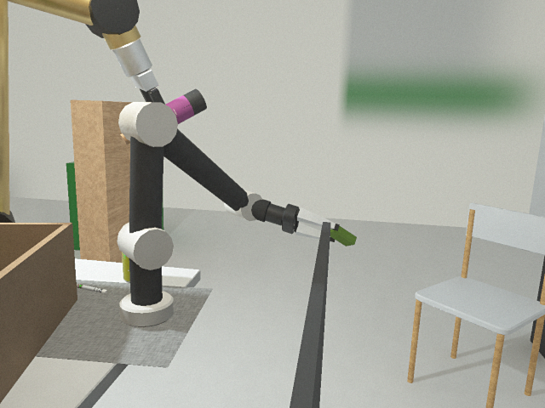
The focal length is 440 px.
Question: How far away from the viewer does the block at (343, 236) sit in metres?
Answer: around 1.15m

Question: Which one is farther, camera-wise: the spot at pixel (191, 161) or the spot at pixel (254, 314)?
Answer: the spot at pixel (254, 314)

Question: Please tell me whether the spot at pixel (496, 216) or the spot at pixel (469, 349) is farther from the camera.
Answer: the spot at pixel (469, 349)

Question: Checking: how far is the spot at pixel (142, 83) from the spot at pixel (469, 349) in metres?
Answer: around 2.27m

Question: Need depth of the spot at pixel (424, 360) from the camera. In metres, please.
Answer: around 2.32m

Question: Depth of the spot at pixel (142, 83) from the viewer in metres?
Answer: around 1.04m

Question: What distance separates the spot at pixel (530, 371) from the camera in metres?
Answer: around 2.03m

